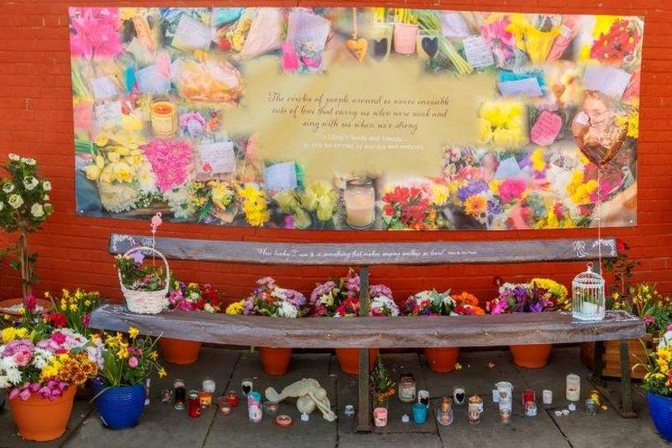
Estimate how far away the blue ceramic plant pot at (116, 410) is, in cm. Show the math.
Endpoints: (94, 405), (144, 405)
Physical size ≈ 32.6 cm
Size in the image = 144 - 94 = 50 px
Focal length ≈ 790 px
Depth = focal length × physical size / size in the image = 790 × 32.6 / 50 = 515.1 cm
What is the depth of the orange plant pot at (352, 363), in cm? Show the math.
Endpoints: (335, 354), (378, 354)
Physical size ≈ 32.8 cm
Size in the image = 378 - 335 = 43 px
Depth = focal length × physical size / size in the image = 790 × 32.8 / 43 = 602.6 cm
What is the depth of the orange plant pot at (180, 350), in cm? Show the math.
Endpoints: (159, 346), (200, 351)
Physical size ≈ 32.8 cm
Size in the image = √((200 - 159)² + (351 - 346)²) = 41 px
Depth = focal length × physical size / size in the image = 790 × 32.8 / 41 = 632.0 cm
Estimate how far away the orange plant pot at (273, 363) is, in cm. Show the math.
Endpoints: (259, 354), (292, 354)
Physical size ≈ 25.4 cm
Size in the image = 292 - 259 = 33 px
Depth = focal length × physical size / size in the image = 790 × 25.4 / 33 = 608.1 cm
